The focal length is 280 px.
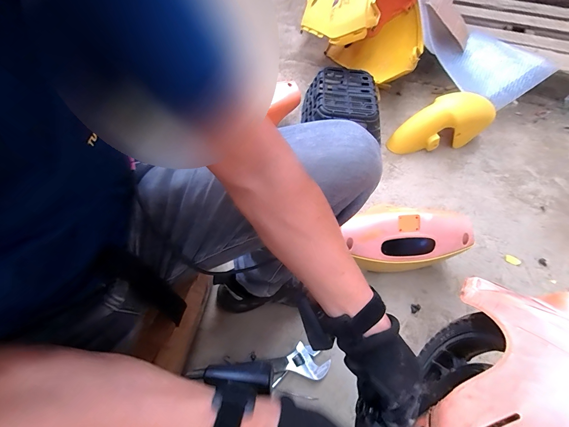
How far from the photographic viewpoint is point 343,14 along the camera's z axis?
92.5 cm

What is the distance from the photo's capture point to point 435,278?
28.20 inches

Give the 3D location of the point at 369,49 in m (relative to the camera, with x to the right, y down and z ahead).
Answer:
(0.347, -0.674, 1.165)

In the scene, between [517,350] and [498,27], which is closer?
[517,350]

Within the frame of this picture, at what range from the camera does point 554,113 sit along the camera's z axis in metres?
1.041

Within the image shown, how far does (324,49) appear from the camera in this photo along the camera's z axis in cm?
133.5

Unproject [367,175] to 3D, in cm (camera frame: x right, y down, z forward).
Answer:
(9.5, -4.4, 32.5)

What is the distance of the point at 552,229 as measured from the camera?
782 millimetres

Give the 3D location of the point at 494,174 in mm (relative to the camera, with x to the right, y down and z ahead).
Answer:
(665, -122, 898)

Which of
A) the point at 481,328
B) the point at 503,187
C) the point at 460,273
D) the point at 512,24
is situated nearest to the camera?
the point at 481,328

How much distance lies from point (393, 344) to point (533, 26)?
163.1cm

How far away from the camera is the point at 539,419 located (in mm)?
248

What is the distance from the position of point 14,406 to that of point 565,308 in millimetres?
523

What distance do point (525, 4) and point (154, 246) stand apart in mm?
1857

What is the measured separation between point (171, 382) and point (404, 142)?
96.0 centimetres

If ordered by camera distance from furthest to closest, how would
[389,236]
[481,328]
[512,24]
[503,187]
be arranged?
[512,24], [503,187], [389,236], [481,328]

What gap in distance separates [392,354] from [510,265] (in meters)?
0.640

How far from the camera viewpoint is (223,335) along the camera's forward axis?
637 millimetres

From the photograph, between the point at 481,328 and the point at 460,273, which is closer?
the point at 481,328

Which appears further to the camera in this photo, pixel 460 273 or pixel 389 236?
pixel 460 273

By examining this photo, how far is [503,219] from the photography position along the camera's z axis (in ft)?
2.633

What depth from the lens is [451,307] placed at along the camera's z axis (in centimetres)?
66.7

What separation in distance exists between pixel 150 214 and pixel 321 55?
1278mm
